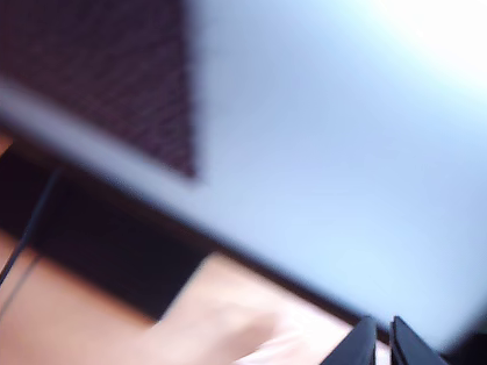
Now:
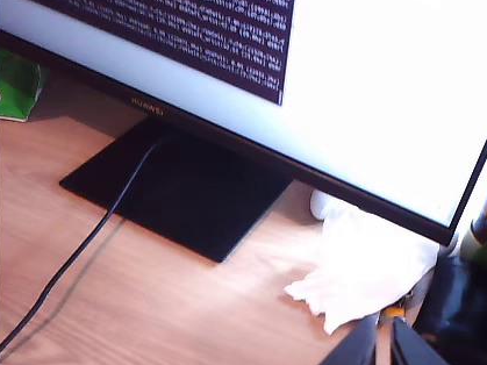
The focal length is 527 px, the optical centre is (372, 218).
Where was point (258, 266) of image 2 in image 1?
[205, 324]
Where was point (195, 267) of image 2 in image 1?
[127, 329]
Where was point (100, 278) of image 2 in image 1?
[8, 349]
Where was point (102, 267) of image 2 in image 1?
[11, 333]
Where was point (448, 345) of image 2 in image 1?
out of view
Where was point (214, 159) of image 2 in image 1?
hidden
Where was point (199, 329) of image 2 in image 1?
out of view
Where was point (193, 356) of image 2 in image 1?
out of view
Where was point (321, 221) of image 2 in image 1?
hidden
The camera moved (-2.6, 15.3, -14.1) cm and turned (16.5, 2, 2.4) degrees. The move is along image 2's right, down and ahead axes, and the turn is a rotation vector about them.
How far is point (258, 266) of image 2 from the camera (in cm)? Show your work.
In image 1: (205, 324)
Lens distortion: small
With the camera's turn undone = (205, 324) rotated by (-16.5, -2, -2.4) degrees = (173, 508)
Shift in y = 508 - 266 = 242 px
Pixels from centre = 508 - 218 = 290 px
Depth = (focal length * move down - pixels from centre * move ahead) / shift = (527 * 15.3 - 290 * (-14.1)) / 242 = (8063.1 - (-4089)) / 242 = 12152.1 / 242 = 50.2 cm
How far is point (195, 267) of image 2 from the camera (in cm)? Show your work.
In image 1: (127, 329)
Lens distortion: small
With the camera's turn undone = (127, 329) rotated by (-16.5, -2, -2.4) degrees = (83, 519)
Shift in y = 519 - 267 = 252 px
Pixels from centre = 519 - 218 = 301 px
Depth = (focal length * move down - pixels from centre * move ahead) / shift = (527 * 15.3 - 301 * (-14.1)) / 252 = (8063.1 - (-4244.1)) / 252 = 12307.2 / 252 = 48.8 cm
